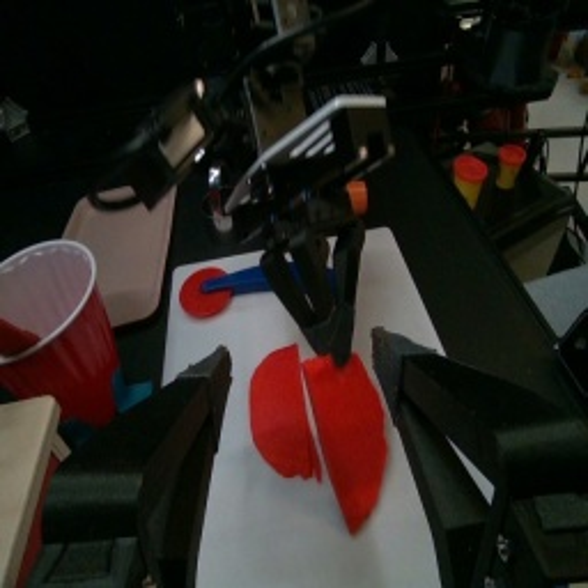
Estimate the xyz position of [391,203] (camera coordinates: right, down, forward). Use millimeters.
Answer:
(134, -98, 501)

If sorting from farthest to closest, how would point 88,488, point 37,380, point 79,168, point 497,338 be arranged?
point 79,168
point 497,338
point 37,380
point 88,488

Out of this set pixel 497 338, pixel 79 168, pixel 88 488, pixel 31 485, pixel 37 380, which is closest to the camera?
pixel 88 488

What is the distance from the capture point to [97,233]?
49.4 cm

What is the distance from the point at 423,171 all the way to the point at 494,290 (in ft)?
0.65

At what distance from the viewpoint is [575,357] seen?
33.0cm

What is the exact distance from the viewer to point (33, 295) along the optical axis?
30.8cm

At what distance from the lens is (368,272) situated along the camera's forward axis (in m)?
0.42

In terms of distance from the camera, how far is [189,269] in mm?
438

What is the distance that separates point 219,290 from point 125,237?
0.568ft

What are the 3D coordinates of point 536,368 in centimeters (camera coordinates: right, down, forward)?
(23.2, 5.2, 34.3)

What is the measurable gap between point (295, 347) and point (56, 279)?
0.22 metres

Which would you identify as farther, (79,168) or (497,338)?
(79,168)

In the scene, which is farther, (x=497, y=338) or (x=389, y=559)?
(x=497, y=338)

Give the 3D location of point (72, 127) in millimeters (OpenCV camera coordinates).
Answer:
(-429, -245, 686)

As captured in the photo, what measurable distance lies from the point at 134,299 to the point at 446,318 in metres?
0.35

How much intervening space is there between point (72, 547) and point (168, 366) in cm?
30.4

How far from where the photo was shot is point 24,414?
20.7 cm

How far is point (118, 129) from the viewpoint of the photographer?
664 millimetres

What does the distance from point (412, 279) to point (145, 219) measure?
360mm

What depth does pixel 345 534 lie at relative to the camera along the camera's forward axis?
26.7 centimetres

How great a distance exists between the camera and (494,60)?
0.66 meters

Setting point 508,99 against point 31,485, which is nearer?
point 31,485
